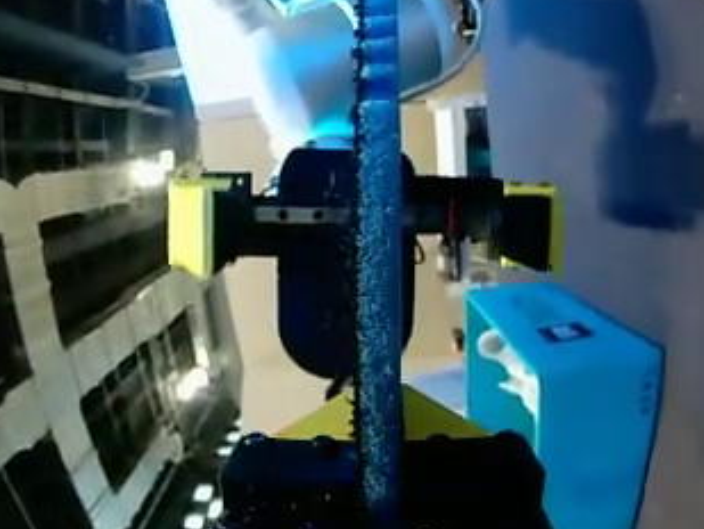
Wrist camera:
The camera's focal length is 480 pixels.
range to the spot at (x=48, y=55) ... 3.89 meters.
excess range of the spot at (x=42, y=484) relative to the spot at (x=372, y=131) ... 3.56 meters.
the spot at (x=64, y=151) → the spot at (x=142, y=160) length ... 1.30 meters.
